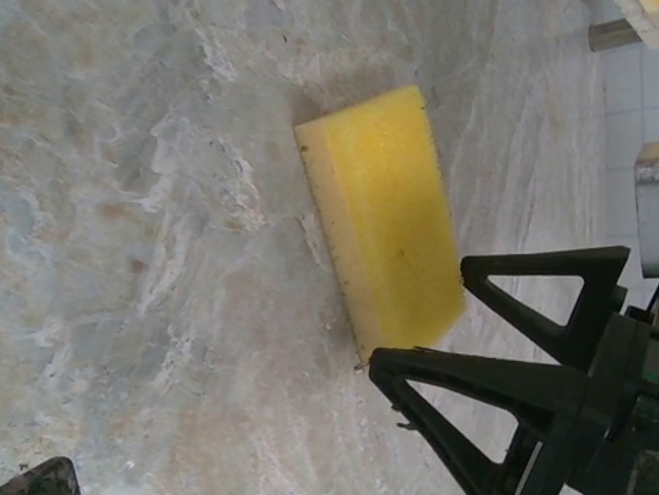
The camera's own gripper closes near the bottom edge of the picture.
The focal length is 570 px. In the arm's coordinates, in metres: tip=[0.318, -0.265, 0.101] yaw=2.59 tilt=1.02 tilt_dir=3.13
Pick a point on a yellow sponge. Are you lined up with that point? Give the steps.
Yellow sponge: at (369, 152)
Where the gripper would land if it went straight down: (68, 411)
Offset right in the picture ≈ 0.110 m
Offset up in the picture ≈ 0.084 m
Picture right, in the arm's axes = (cos(yaw), sin(yaw)) = (cos(2.59), sin(2.59)) = (-0.852, 0.524)
Picture up, in the arm's axes = (-sin(yaw), cos(yaw)) = (-0.524, -0.852)
Move = offset right * picture right + offset up * picture up = 0.110 * (-0.852, 0.524) + 0.084 * (-0.524, -0.852) = (-0.138, -0.014) m
Goal = tip + move = (0.318, -0.265) + (-0.138, -0.014) = (0.180, -0.279) m
Length of the move = sqrt((-0.138)^2 + (-0.014)^2) = 0.139 m
Lined up (within 0.02 m)? 0.139 >= 0.02, so no
